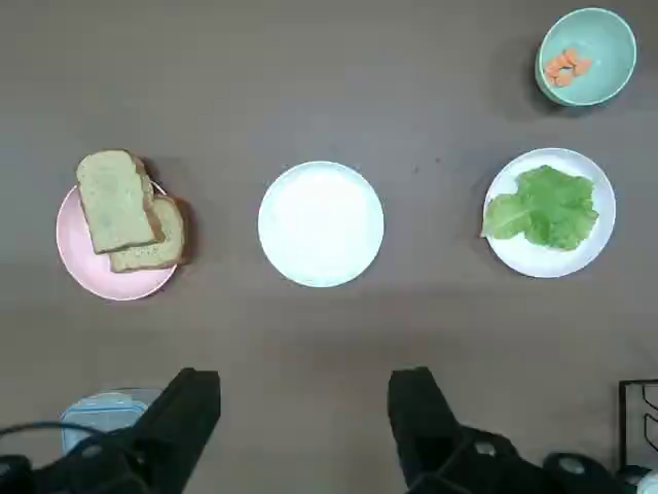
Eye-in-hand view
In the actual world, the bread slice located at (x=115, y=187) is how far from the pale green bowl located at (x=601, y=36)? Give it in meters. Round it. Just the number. 0.72
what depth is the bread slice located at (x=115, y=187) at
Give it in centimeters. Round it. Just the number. 59
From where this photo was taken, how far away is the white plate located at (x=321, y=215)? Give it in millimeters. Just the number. 597
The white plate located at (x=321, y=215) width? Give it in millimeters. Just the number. 183
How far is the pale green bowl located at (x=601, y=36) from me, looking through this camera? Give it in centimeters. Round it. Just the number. 53
